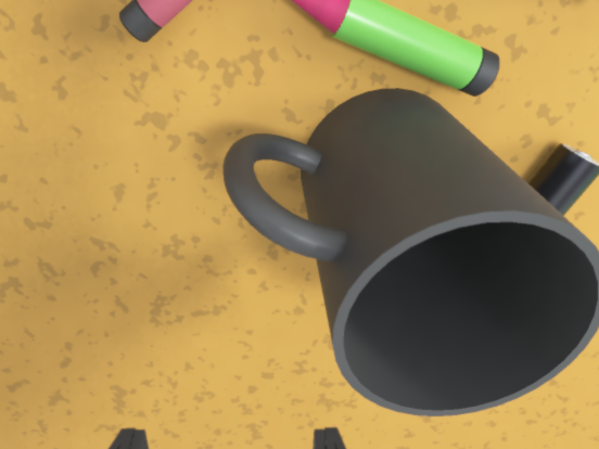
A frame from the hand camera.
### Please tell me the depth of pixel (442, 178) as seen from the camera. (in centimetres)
13 cm

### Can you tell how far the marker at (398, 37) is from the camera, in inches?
7 in

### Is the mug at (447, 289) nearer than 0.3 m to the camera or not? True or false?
true

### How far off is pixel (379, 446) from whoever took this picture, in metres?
0.33 m

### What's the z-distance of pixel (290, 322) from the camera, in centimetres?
26 cm

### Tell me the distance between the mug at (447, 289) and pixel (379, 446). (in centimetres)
19 cm

